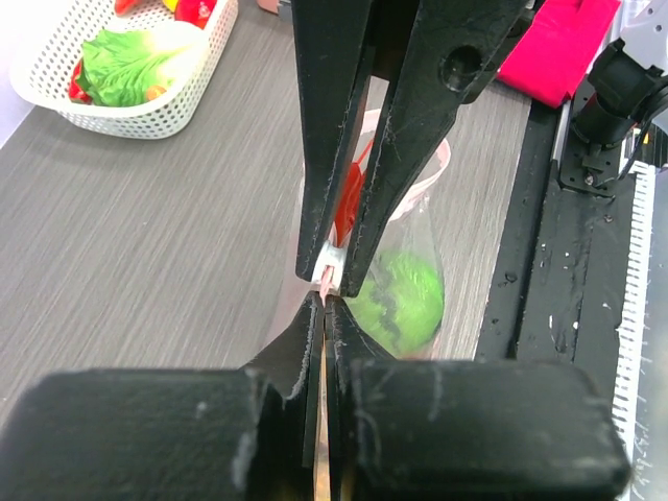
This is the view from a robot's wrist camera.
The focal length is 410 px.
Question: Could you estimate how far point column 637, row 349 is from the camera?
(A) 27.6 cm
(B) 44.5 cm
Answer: B

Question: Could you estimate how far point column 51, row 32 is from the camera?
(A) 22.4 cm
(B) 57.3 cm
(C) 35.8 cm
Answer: B

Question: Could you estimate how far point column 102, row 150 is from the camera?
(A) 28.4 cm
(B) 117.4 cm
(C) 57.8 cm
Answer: C

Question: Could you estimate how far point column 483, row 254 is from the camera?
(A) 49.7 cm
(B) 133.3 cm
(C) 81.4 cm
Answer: A

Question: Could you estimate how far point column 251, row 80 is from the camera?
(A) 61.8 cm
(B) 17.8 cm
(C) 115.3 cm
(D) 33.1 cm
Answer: A

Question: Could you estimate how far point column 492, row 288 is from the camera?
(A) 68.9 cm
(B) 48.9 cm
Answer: B

